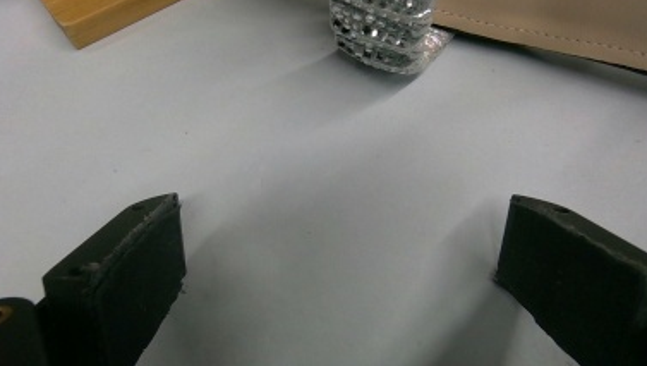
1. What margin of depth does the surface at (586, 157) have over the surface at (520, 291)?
That's about 3.9 centimeters.
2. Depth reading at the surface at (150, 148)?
Roughly 11.8 centimeters.
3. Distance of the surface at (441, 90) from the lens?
Around 13.4 centimeters.
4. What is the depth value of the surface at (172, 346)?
I'd estimate 9.2 centimeters.
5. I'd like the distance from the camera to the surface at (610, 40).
Maybe 12.6 centimeters.
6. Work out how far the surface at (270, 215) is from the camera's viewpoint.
Around 10.9 centimeters.
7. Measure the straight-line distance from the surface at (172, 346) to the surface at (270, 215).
Looks like 4.3 centimeters.
